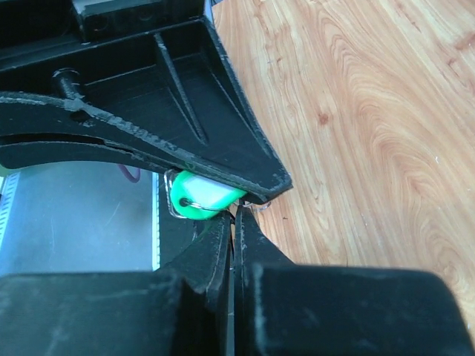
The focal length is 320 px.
The left-right offset of the green tag with respect to the end effector is 9 mm to the left.
